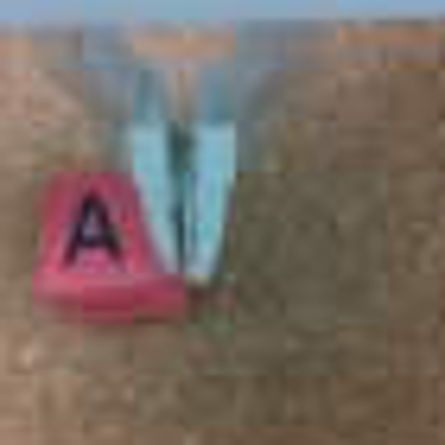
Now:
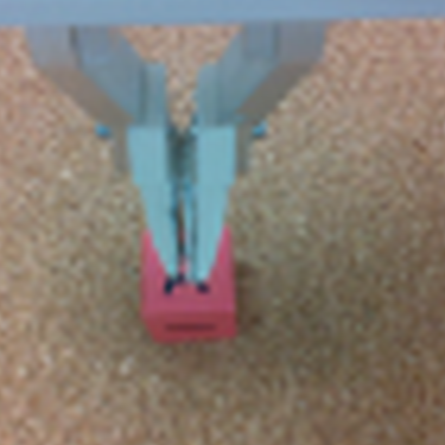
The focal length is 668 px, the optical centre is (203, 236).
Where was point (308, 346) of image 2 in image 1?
[272, 336]
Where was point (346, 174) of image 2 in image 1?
[336, 110]
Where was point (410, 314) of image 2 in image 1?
[408, 298]
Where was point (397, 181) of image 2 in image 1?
[401, 121]
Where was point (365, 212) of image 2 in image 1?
[357, 162]
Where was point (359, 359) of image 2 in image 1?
[337, 355]
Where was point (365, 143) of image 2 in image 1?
[363, 69]
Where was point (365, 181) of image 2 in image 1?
[360, 120]
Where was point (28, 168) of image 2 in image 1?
out of view
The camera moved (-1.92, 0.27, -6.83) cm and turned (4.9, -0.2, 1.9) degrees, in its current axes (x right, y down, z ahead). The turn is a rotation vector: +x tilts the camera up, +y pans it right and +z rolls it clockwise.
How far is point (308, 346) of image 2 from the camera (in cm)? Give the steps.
Match in image 1: (272, 336)
Lens distortion: small
Without the rotation = (272, 336) rotated by (-4.9, 0.2, -1.9) degrees = (280, 393)
Disparity in y = 393 - 346 = 47 px
Pixels from centre = 393 - 236 = 157 px
Depth = (focal length * move down - pixels from centre * move ahead) / disparity = (668 * 0.27 - 157 * (-6.83)) / 47 = (180.36 - (-1072.31)) / 47 = 1252.67 / 47 = 26.7 cm
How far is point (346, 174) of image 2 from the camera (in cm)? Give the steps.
Match in image 1: (336, 110)
Lens distortion: small
Without the rotation = (336, 110) rotated by (-4.9, 0.2, -1.9) degrees = (333, 164)
Disparity in x = 333 - 346 = -13 px
Pixels from centre = 333 - 203 = 130 px
Depth = (focal length * move right - pixels from centre * move ahead) / disparity = (668 * (-1.92) - 130 * (-6.83)) / (-13) = (-1282.56 - (-887.9)) / (-13) = -394.66 / (-13) = 30.4 cm
